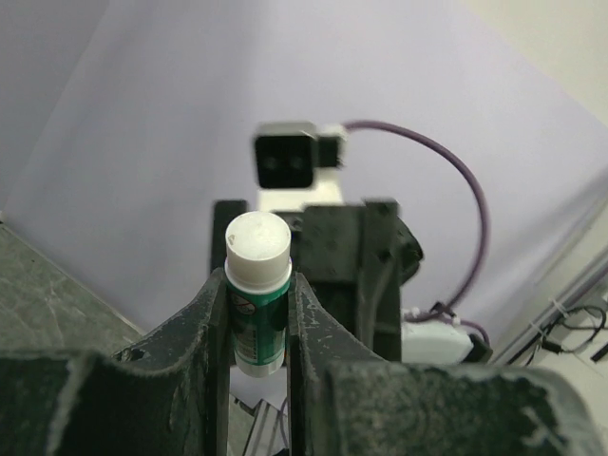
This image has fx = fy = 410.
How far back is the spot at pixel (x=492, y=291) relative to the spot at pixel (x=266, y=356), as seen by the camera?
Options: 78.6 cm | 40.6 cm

78.6 cm

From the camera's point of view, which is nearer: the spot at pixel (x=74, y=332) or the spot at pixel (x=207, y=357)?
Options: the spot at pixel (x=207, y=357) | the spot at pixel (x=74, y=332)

the spot at pixel (x=207, y=357)

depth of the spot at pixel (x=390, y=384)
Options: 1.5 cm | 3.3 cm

3.3 cm

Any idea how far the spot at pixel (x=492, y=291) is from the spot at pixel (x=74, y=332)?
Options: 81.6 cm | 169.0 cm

81.6 cm

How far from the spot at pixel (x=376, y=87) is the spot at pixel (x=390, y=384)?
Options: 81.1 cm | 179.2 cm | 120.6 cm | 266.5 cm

81.1 cm

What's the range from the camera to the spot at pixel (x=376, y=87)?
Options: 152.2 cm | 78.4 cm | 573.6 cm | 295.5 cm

78.4 cm

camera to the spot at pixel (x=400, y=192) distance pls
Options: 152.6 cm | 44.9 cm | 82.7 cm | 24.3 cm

82.7 cm

